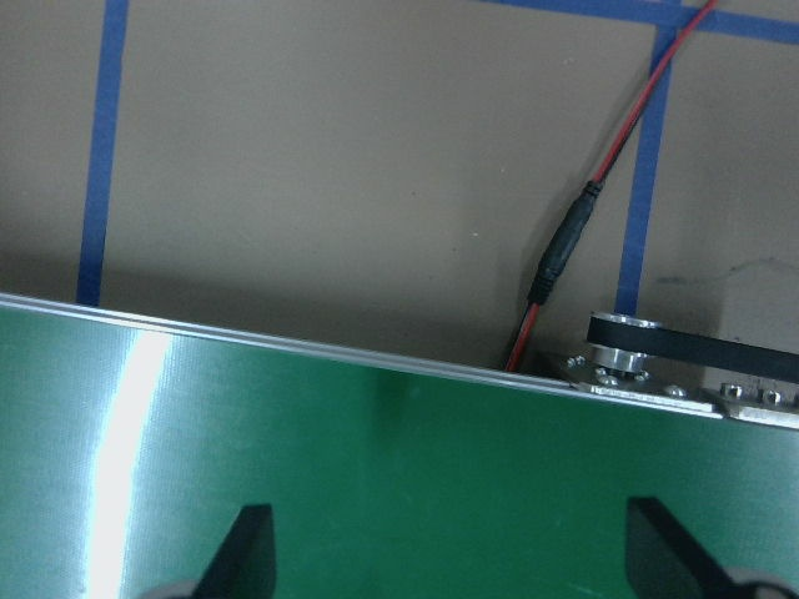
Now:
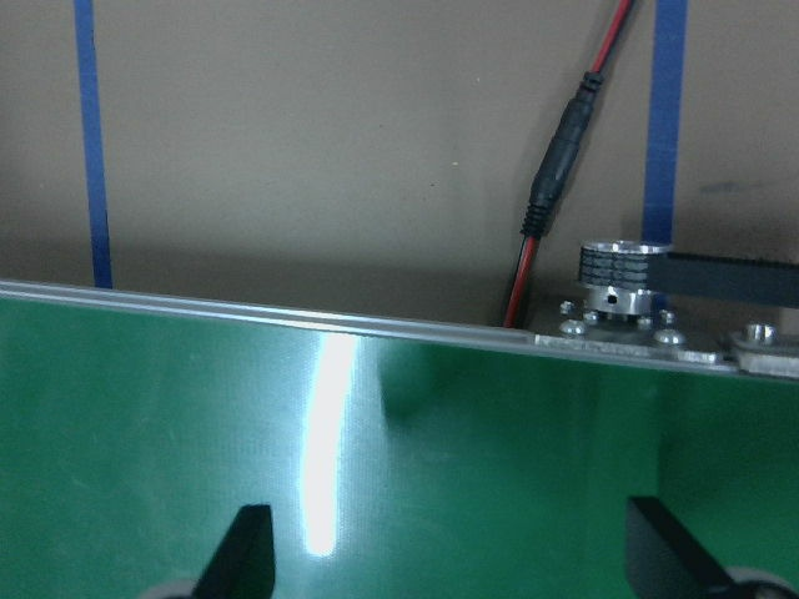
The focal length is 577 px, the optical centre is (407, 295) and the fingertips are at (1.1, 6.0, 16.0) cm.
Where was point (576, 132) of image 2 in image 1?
[579, 225]
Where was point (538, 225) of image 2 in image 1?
[543, 293]
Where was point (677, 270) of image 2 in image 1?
[671, 341]
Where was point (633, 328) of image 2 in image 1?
[637, 382]
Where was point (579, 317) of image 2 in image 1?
[593, 371]
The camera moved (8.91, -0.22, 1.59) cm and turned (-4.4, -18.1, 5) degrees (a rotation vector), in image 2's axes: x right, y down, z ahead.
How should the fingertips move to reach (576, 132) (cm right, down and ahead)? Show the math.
Same point in image 1: (579, 225)
Lens distortion: small
With the camera's turn undone = (579, 225) rotated by (4.4, 18.1, -5) degrees = (800, 137)
Shift in x = 800 - 576 = 224 px
Pixels from centre = 800 - 407 = 393 px
Depth = (focal length * move right - pixels from centre * move ahead) / shift = (577 * 8.91 - 393 * 1.59) / 224 = (5141.07 - 624.87) / 224 = 4516.2 / 224 = 20.2 cm
Right of the camera = (x - centre x) * depth / focal length = (576 - 407) * 20.2 / 577 = 5.9 cm
Down from the camera = (y - centre y) * depth / focal length = (132 - 295) * 20.2 / 577 = -5.7 cm
Offset = (right, down, depth) - fingertips = (5.9, -5.7, 20.2) - (1.1, 6.0, 16.0) = (4.8, -11.7, 4.2) cm
Is that point where the fingertips would close? no
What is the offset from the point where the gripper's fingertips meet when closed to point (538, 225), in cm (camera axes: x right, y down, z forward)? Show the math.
Same point in image 1: (543, 293)
Lens distortion: small
With the camera's turn undone = (543, 293) rotated by (4.4, 18.1, -5) degrees = (757, 222)
Shift in x = 757 - 538 = 219 px
Pixels from centre = 757 - 407 = 350 px
Depth = (focal length * move right - pixels from centre * move ahead) / shift = (577 * 8.91 - 350 * 1.59) / 219 = (5141.07 - 556.5) / 219 = 4584.57 / 219 = 20.9 cm
Right of the camera = (x - centre x) * depth / focal length = (538 - 407) * 20.9 / 577 = 4.7 cm
Down from the camera = (y - centre y) * depth / focal length = (225 - 295) * 20.9 / 577 = -2.5 cm
Offset = (right, down, depth) - fingertips = (4.7, -2.5, 20.9) - (1.1, 6.0, 16.0) = (3.6, -8.5, 4.9) cm
Is that point where the fingertips would close? no
